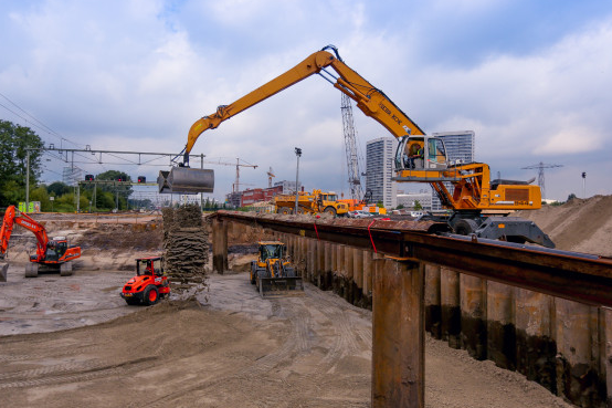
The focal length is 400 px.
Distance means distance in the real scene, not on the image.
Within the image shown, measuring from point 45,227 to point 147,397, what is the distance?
32635 mm

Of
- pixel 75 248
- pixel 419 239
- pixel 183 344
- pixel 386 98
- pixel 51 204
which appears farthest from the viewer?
pixel 51 204

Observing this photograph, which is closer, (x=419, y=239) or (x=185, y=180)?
(x=419, y=239)

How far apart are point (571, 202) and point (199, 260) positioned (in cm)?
2329

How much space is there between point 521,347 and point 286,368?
4920 mm

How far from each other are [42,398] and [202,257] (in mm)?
6257

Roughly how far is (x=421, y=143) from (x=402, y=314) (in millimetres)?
9771

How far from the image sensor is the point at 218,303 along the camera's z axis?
1618 cm

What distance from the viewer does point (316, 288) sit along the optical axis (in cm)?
1960

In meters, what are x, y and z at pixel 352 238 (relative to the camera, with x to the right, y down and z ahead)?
(0.76, 0.56, 6.52)

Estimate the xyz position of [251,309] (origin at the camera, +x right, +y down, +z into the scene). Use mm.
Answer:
(-2108, 4028, 15218)

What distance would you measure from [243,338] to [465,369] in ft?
19.3

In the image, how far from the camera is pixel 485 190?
12.9 meters

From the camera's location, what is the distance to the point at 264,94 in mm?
16473

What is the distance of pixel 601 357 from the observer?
21.2ft

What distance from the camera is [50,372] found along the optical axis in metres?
8.61

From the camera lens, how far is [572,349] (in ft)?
22.6

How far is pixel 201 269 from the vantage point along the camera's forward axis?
13229mm

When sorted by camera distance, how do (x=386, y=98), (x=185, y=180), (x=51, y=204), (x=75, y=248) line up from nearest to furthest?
(x=185, y=180) → (x=386, y=98) → (x=75, y=248) → (x=51, y=204)

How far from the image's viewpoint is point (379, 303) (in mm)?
4976

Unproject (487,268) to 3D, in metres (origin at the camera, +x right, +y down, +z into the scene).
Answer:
(1.85, 0.65, 4.09)

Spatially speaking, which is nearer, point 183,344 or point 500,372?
point 500,372

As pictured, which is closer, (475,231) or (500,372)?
(500,372)
